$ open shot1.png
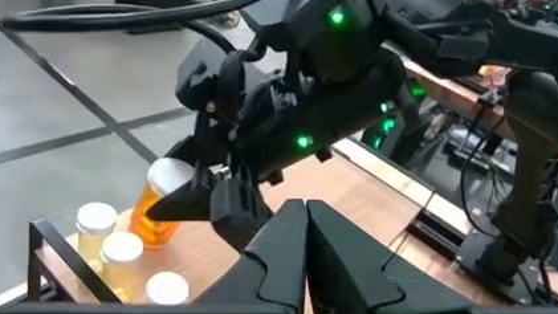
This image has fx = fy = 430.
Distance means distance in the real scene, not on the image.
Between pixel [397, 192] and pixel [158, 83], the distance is 2.35 m.
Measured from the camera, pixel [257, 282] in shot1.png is 0.06 m away.
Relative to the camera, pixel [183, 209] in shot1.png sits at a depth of 0.32 m.
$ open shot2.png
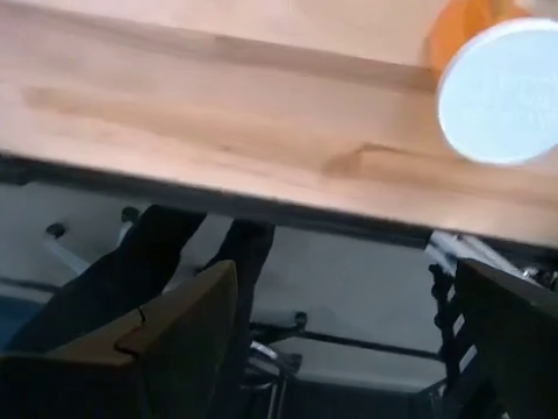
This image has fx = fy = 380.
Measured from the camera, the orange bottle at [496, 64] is 0.10 m away.
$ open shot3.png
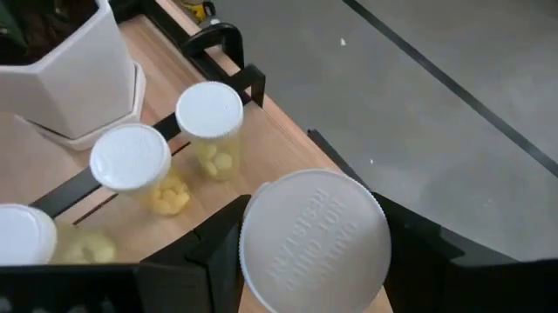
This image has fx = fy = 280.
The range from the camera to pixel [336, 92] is 1.41 m.
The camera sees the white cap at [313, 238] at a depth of 0.08 m.
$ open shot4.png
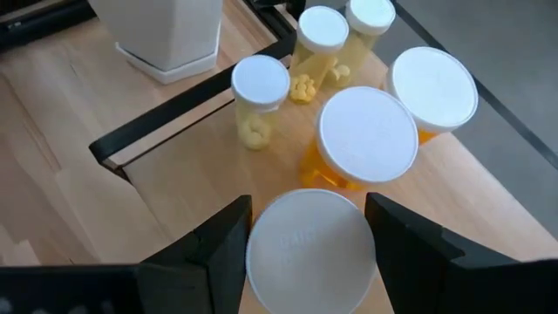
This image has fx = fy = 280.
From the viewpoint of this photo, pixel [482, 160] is 1.37 m away.
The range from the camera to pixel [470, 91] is 0.14 m.
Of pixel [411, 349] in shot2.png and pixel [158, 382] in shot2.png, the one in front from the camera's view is pixel [158, 382] in shot2.png.
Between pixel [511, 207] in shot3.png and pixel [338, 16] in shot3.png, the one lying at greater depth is pixel [338, 16] in shot3.png.
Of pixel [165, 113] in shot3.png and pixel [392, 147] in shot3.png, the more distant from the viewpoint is pixel [392, 147] in shot3.png.
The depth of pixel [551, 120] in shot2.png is 0.11 m.
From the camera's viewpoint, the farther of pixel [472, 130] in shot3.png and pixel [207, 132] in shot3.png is pixel [472, 130] in shot3.png.
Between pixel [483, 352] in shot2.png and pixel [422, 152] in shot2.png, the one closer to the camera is pixel [483, 352] in shot2.png.
